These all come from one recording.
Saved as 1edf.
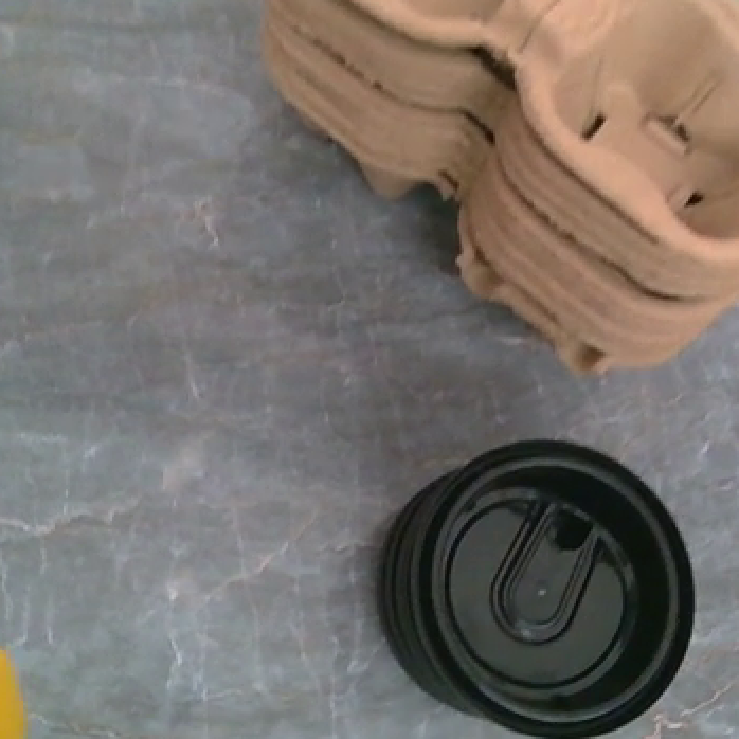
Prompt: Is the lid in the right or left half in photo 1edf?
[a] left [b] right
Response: [b] right

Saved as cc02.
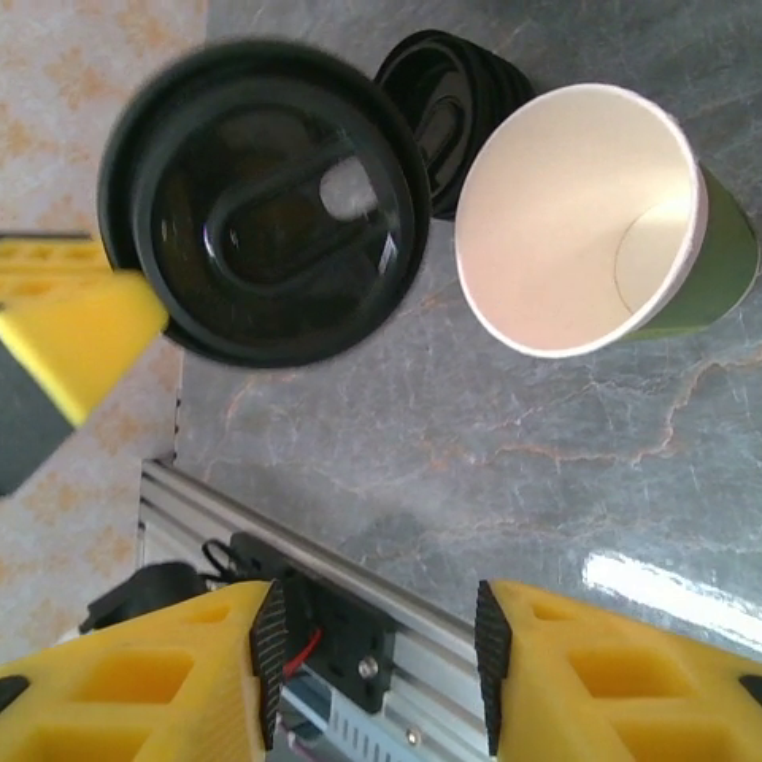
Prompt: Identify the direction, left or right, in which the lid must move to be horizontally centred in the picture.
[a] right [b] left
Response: [a] right

